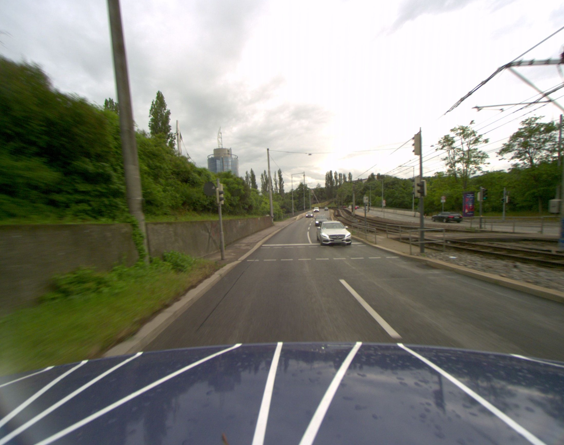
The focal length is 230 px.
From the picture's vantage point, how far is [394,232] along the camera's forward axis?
71.5 feet

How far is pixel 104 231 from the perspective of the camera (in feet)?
17.1

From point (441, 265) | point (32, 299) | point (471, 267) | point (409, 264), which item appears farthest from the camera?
point (409, 264)

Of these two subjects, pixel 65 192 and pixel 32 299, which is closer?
pixel 32 299

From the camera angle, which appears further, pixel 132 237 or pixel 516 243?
pixel 516 243

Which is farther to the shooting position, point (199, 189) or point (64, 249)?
point (199, 189)

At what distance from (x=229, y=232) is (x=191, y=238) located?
18.1 ft

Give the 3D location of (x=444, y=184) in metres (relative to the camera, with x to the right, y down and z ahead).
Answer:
(30.33, -7.03, 43.92)

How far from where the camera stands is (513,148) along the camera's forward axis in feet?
110

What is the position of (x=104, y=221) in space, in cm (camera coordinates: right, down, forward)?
(-512, -3, 670)

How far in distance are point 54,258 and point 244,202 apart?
2022cm

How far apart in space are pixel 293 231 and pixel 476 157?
32.6 meters

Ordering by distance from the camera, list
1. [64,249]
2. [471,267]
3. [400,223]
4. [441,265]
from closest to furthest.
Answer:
1. [64,249]
2. [471,267]
3. [441,265]
4. [400,223]

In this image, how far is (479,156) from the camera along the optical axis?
38301mm

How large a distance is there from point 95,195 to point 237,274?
15.2ft

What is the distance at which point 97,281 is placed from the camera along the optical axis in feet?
14.8

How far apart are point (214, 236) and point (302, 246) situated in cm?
572

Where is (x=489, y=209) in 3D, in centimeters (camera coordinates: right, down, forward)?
(3819, -230, 4340)

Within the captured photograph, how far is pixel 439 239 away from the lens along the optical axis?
1407 centimetres

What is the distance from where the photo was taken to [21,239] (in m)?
3.46

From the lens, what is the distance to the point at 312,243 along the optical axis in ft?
54.5

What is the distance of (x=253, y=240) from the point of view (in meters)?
17.7

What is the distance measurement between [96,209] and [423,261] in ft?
35.8
